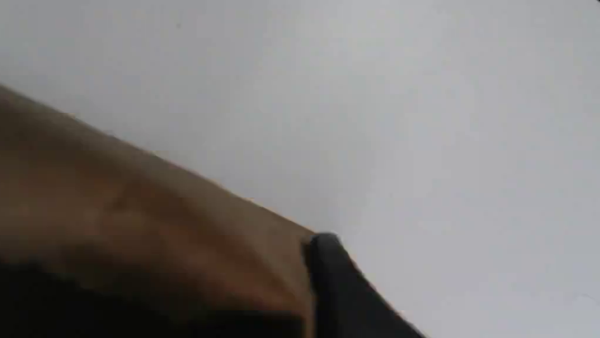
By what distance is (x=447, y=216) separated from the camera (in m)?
0.332

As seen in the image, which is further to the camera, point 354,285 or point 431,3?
point 431,3

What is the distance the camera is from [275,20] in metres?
0.369

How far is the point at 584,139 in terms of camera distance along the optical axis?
0.336 metres

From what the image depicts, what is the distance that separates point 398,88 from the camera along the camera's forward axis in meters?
0.352

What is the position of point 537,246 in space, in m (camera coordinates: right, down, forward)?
(0.143, 0.047, 0.325)

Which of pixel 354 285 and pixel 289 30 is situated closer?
pixel 354 285

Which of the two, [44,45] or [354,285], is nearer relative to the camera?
[354,285]

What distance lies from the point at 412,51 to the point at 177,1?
169mm

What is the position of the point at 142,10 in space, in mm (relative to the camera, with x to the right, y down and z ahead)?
(-112, -112, 377)

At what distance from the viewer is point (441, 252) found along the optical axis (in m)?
0.328

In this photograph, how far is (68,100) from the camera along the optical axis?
36.7 centimetres

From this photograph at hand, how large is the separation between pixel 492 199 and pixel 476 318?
72 mm

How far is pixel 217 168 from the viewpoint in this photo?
349 mm

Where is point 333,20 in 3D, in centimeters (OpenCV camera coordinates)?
(2.3, -10.3, 36.6)

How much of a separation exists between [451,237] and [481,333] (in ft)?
0.185

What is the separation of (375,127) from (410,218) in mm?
62

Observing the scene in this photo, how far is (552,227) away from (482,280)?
54mm

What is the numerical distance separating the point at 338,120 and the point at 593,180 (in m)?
0.161

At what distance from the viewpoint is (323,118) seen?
351 mm

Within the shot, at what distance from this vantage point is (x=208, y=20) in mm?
373
